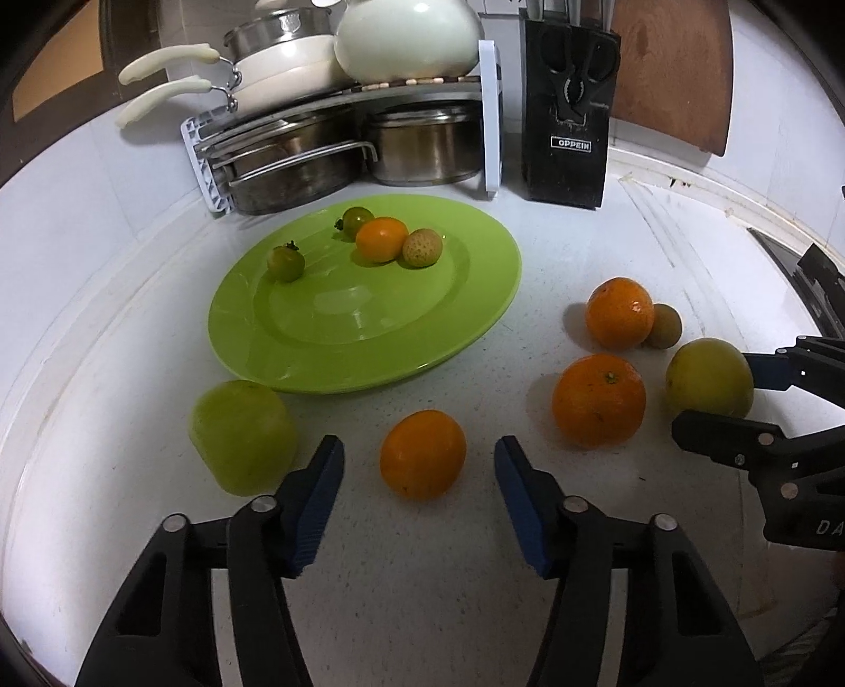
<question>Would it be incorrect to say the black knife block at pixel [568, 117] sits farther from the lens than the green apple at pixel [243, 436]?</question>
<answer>no</answer>
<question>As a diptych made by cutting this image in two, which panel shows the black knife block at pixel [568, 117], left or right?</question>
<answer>right</answer>
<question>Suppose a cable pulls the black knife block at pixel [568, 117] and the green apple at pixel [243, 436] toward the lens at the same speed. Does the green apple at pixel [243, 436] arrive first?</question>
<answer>yes</answer>
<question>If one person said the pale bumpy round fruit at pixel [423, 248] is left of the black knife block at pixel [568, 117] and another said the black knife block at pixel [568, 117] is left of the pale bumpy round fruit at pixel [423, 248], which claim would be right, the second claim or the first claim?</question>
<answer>the first claim</answer>
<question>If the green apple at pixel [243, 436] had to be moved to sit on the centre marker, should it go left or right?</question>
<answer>right</answer>
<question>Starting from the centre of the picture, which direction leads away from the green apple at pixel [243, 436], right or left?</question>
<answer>right</answer>
